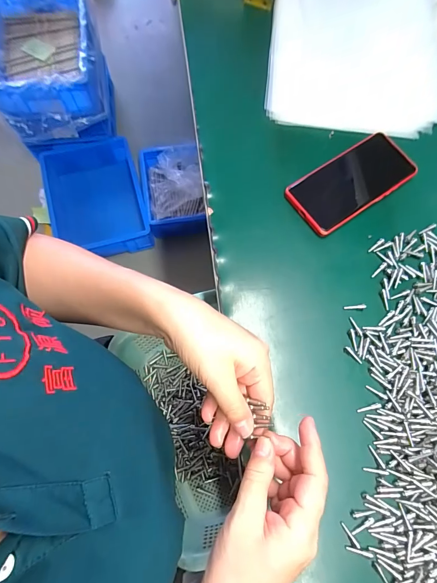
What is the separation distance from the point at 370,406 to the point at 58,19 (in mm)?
1372

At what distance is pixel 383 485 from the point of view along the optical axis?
0.289m

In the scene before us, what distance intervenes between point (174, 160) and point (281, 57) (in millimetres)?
679

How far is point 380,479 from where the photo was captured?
291 mm

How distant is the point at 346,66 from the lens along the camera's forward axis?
21.48 inches

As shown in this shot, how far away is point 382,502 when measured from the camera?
283 mm

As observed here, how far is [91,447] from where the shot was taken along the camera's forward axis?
0.192 m

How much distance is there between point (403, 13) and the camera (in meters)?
0.486

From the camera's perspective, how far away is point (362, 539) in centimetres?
27.4

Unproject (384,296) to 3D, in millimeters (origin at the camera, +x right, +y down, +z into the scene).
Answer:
(192, 9, 360)

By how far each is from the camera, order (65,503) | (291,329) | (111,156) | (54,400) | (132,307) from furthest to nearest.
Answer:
(111,156) > (291,329) > (132,307) > (54,400) > (65,503)

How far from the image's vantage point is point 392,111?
58.2 centimetres

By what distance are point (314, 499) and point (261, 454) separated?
0.152 ft

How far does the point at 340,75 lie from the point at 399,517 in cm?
63.1

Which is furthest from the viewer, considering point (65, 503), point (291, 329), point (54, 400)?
point (291, 329)

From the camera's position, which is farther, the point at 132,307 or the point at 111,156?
the point at 111,156

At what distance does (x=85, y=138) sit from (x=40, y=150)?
15.0 cm

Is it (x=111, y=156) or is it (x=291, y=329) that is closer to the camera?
(x=291, y=329)

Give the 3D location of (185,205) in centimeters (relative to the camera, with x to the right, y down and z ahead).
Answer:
(-10.5, -28.0, 116.0)

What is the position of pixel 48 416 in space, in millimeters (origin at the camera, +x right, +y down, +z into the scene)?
(-96, 72, 187)

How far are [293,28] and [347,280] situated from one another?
0.393 m

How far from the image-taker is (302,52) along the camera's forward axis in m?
0.523

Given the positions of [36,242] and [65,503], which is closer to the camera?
[65,503]
